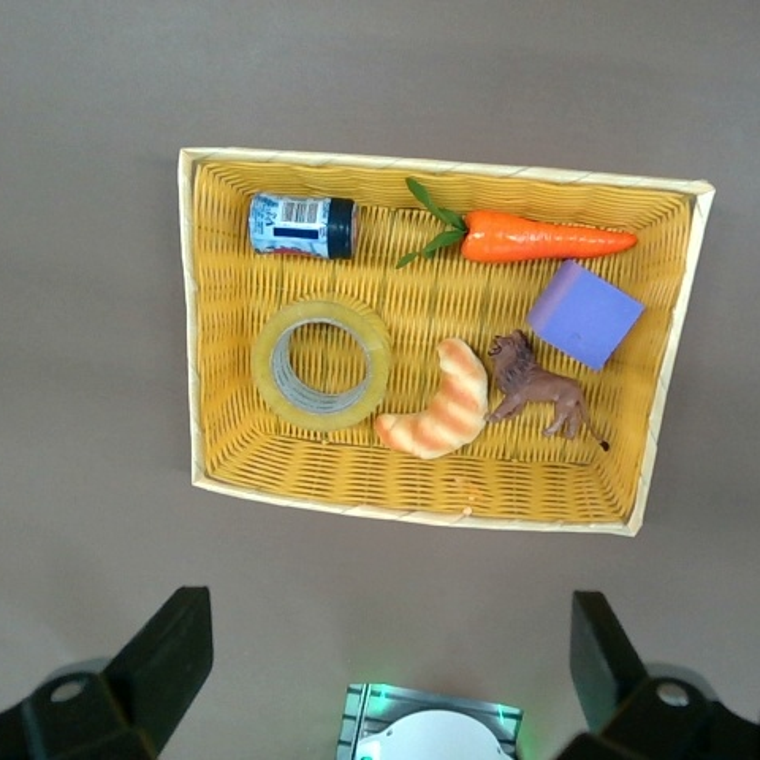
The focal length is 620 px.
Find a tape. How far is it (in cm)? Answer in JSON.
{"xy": [301, 404], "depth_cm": 52.3}
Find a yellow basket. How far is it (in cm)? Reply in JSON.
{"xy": [516, 478], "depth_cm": 55.8}
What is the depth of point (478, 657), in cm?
64.4
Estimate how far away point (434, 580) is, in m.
0.618
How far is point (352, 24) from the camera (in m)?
0.474
